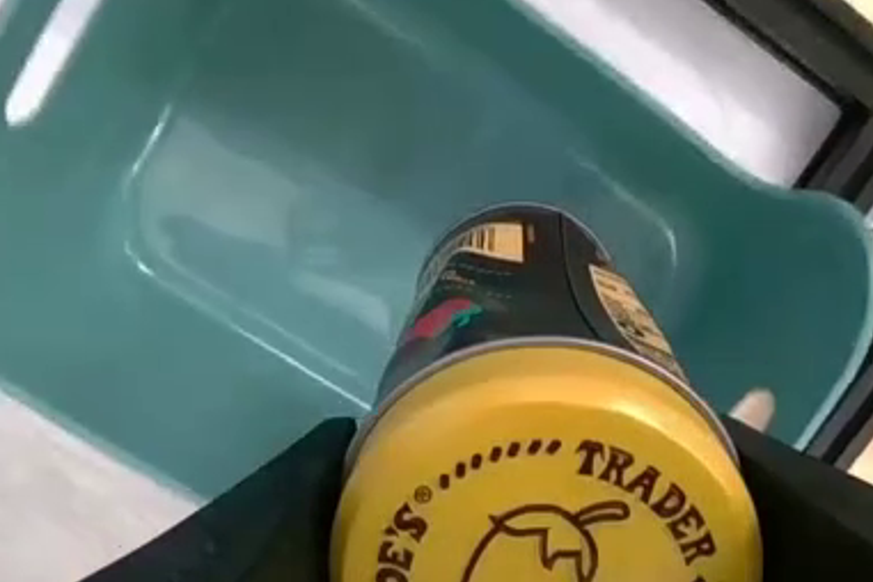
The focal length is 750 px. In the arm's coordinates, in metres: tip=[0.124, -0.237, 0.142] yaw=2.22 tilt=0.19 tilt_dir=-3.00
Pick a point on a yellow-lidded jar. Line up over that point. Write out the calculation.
Yellow-lidded jar: at (544, 560)
Where the gripper would land: (532, 446)
Offset right in the image ≈ -0.005 m
Offset up in the image ≈ -0.001 m
Image right, in the arm's axes = (cos(yaw), sin(yaw)) = (cos(2.22), sin(2.22)) = (-0.605, 0.797)
Image up, in the arm's axes = (-sin(yaw), cos(yaw)) = (-0.797, -0.605)
Move = offset right × image right + offset up × image up = -0.005 × (-0.605, 0.797) + (-0.001) × (-0.797, -0.605) = (0.004, -0.003) m
Goal = tip + move = (0.124, -0.237) + (0.004, -0.003) = (0.128, -0.240) m
Length of the move = √(0.004² + (-0.003)²) = 0.005 m
Lined up before the move (within 0.02 m)? 0.005 < 0.02, so yes
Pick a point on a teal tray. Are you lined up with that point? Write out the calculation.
Teal tray: at (246, 205)
Where the gripper would land: (532, 446)
Offset right in the image ≈ -0.067 m
Offset up in the image ≈ 0.029 m
Image right, in the arm's axes = (cos(yaw), sin(yaw)) = (cos(2.22), sin(2.22)) = (-0.605, 0.797)
Image up, in the arm's axes = (-sin(yaw), cos(yaw)) = (-0.797, -0.605)
Move = offset right × image right + offset up × image up = -0.067 × (-0.605, 0.797) + 0.029 × (-0.797, -0.605) = (0.017, -0.071) m
Goal = tip + move = (0.124, -0.237) + (0.017, -0.071) = (0.141, -0.308) m
Length of the move = √(0.017² + (-0.071)²) = 0.073 m
Lined up (within 0.02 m)? 0.073 ≥ 0.02, so no
